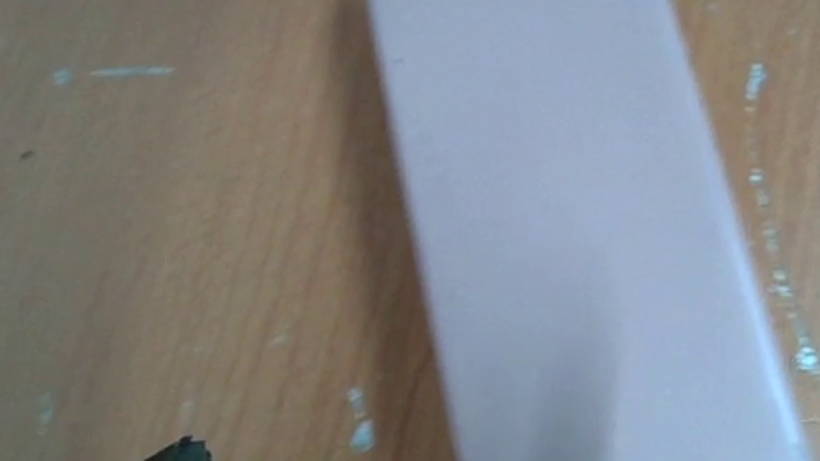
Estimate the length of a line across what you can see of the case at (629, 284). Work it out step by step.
Physical size: about 6.8 cm
Edges: (431, 327), (750, 258)
Size in the image = sqrt((750 - 431)^2 + (327 - 258)^2) = 326 px
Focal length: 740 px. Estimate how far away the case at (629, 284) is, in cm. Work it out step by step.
Depth = focal length * physical size / size in the image = 740 * 6.8 / 326 = 15.4 cm
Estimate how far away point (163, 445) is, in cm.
17.6
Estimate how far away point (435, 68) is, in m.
0.164
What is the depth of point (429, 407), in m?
0.177
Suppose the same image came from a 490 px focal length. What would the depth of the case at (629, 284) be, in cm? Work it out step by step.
Depth = focal length * physical size / size in the image = 490 * 6.8 / 326 = 10.2 cm
